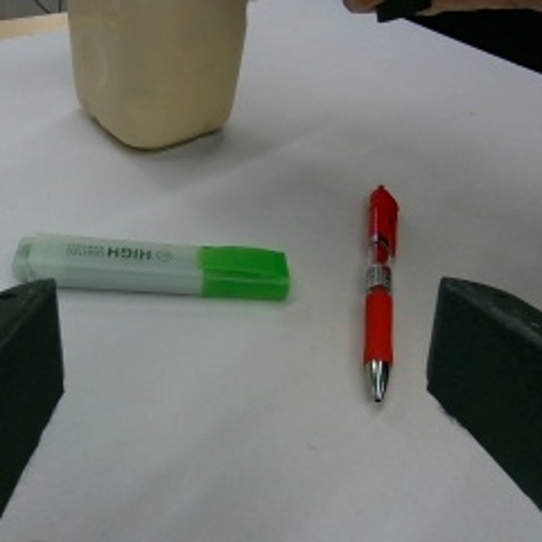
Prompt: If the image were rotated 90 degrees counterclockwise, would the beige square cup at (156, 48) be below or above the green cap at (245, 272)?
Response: Below

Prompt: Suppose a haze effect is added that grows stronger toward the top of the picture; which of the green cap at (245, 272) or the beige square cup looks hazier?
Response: The beige square cup

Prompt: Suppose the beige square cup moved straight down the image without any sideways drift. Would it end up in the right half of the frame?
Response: No

